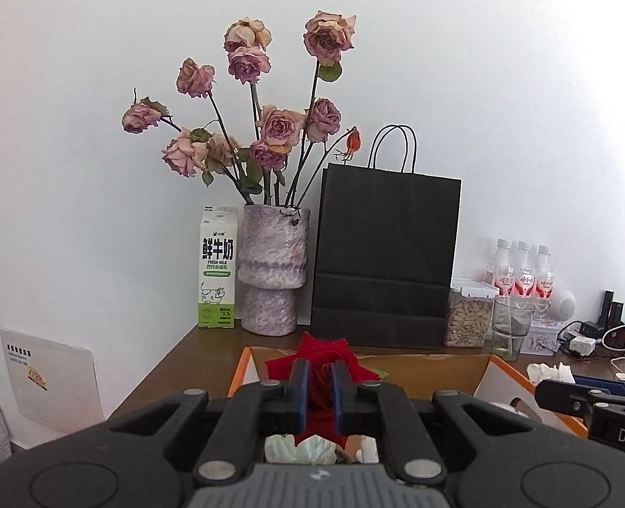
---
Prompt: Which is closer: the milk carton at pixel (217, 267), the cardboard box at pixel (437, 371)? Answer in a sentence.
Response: The closer one is the cardboard box.

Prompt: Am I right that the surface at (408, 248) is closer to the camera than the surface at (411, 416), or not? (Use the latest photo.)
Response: No

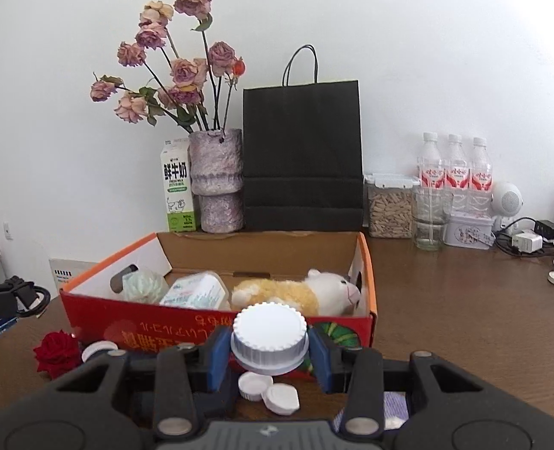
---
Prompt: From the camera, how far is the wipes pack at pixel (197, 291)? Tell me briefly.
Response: 30.3 centimetres.

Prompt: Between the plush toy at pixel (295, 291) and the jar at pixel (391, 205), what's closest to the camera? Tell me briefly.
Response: The plush toy, I think.

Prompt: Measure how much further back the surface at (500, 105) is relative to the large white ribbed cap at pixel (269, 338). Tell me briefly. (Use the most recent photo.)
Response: Roughly 45.3 centimetres.

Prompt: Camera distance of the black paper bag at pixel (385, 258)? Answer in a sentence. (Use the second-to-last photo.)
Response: The black paper bag at pixel (385, 258) sits about 62.9 centimetres away.

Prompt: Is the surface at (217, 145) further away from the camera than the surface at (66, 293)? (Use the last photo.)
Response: Yes

